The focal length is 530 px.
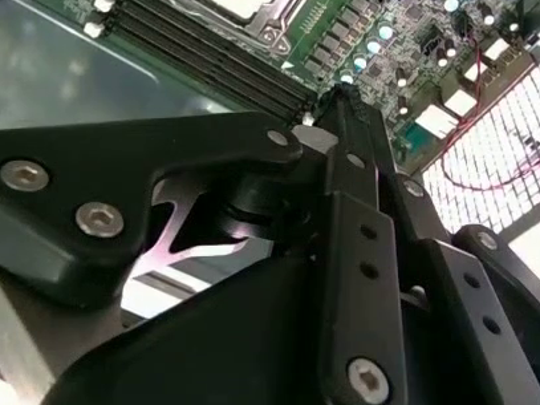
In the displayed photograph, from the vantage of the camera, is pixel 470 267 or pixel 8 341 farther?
pixel 470 267

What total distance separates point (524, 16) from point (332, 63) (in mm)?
121

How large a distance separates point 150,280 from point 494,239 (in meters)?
0.187

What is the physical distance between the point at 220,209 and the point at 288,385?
0.049 m

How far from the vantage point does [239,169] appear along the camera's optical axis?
0.106m

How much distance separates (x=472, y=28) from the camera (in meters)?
0.302

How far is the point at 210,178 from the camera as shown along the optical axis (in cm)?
10.3

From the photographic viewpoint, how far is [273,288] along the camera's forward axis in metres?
0.085

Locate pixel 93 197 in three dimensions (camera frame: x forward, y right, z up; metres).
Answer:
(0.080, -0.026, 0.001)

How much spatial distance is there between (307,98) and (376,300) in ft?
0.952

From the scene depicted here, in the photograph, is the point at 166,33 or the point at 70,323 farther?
the point at 166,33

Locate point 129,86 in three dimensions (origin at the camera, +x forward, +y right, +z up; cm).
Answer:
(33.9, -9.0, 7.4)

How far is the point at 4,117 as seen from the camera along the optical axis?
0.277 meters

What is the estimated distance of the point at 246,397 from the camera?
0.221 feet

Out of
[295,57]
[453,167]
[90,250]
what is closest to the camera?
[90,250]

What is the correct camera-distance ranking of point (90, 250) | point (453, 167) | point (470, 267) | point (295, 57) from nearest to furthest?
point (90, 250), point (470, 267), point (453, 167), point (295, 57)

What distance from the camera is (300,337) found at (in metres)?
0.077

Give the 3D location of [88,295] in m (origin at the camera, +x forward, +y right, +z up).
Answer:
(0.077, -0.025, -0.013)

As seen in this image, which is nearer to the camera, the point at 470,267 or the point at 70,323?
the point at 70,323

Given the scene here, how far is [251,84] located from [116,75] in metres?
0.087

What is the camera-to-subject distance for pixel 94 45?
0.345 m

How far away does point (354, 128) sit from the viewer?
0.457 ft
